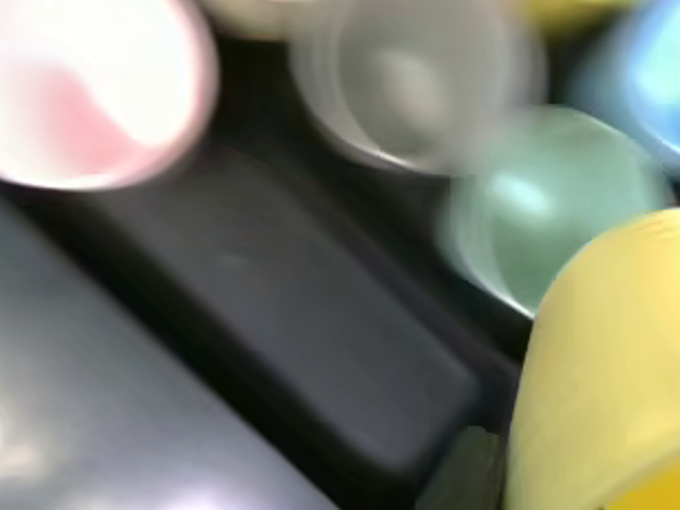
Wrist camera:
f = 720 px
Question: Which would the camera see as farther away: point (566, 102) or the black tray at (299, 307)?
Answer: the black tray at (299, 307)

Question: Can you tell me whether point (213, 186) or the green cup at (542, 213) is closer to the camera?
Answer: the green cup at (542, 213)

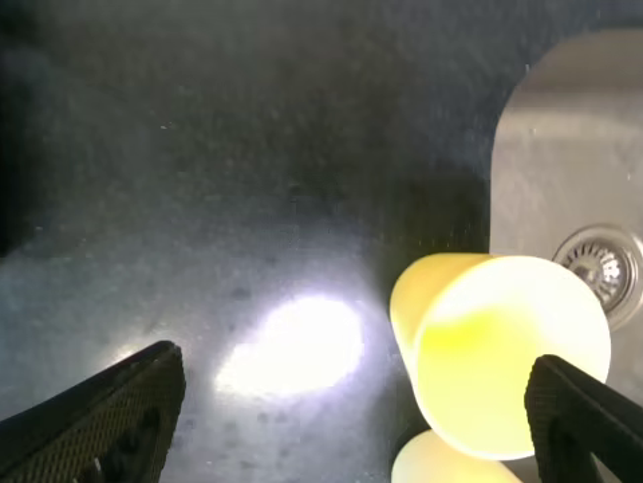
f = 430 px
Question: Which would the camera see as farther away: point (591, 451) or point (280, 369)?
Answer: point (280, 369)

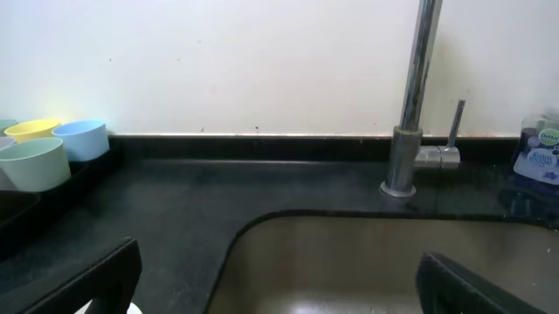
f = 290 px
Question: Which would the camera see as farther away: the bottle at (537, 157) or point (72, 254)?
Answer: the bottle at (537, 157)

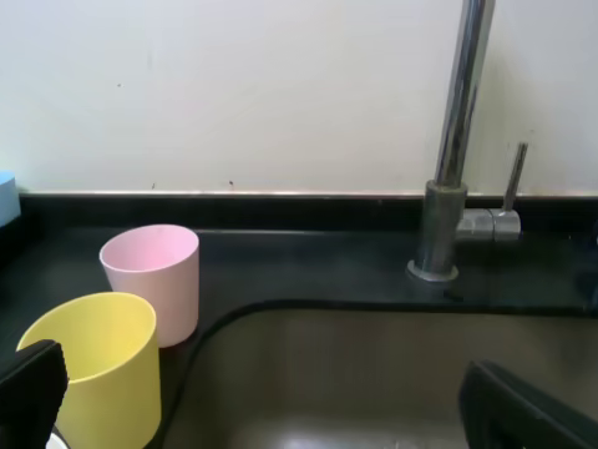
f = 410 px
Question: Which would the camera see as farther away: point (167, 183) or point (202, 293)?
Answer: point (167, 183)

